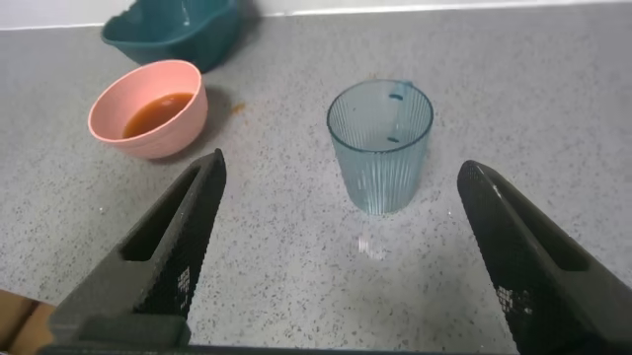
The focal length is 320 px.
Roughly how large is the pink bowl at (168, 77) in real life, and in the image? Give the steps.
Actual size ≈ 14.1 cm
Opposite edges: (91, 132), (204, 94)
Size in the image = √((204 − 91)² + (132 − 94)²) = 119 px
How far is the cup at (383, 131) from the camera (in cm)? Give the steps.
Actual size ≈ 12.2 cm
Opposite edges: (369, 81), (405, 205)
Size in the image = √((405 − 369)² + (205 − 81)²) = 129 px
Depth = focal length × actual size ÷ size in the image = 320 × 12.2 ÷ 129 = 30.3 cm
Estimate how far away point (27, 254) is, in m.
0.379
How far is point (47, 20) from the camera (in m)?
0.777
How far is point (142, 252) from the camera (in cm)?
8.3
